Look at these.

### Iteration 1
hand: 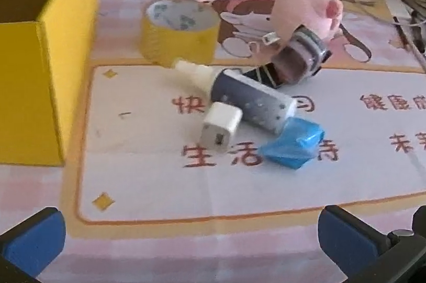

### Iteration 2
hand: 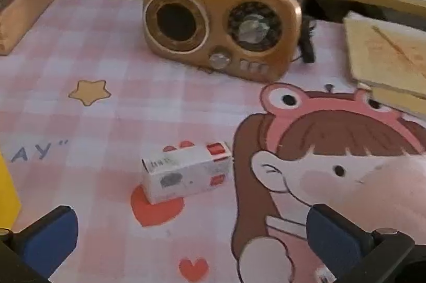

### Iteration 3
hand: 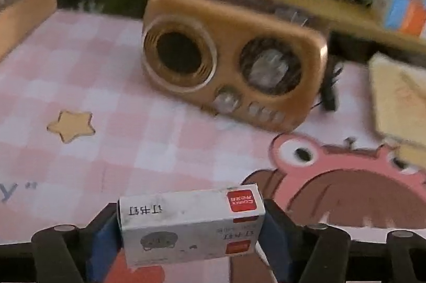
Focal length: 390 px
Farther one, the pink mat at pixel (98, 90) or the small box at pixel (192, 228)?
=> The pink mat.
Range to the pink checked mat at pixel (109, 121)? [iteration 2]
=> 30.0 cm.
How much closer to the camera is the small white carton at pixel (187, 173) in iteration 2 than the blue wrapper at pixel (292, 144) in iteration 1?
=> 5.4 cm.
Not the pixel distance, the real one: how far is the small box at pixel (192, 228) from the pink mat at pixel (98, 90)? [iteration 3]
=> 21.4 cm.
